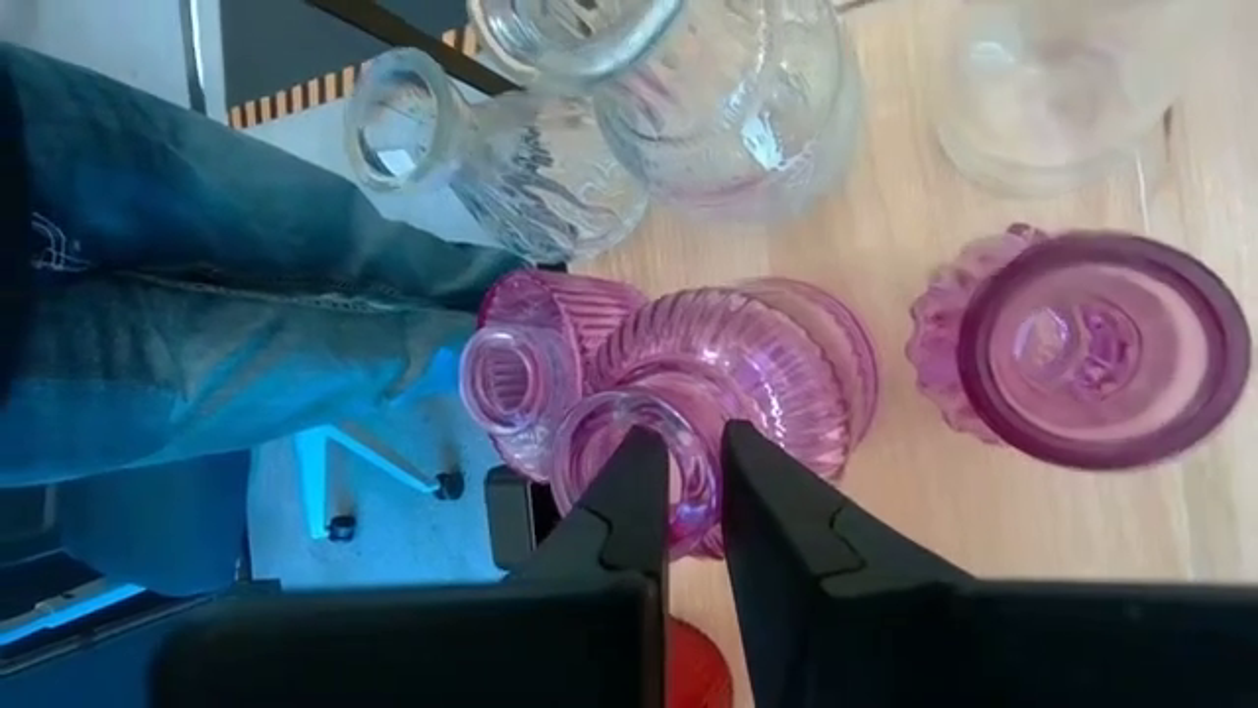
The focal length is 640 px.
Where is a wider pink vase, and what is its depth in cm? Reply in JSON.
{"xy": [1091, 351], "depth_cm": 10.4}
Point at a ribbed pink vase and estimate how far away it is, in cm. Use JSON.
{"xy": [732, 370], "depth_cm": 12.2}
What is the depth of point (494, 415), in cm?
19.4
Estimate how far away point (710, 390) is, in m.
0.118
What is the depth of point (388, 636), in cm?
3.5
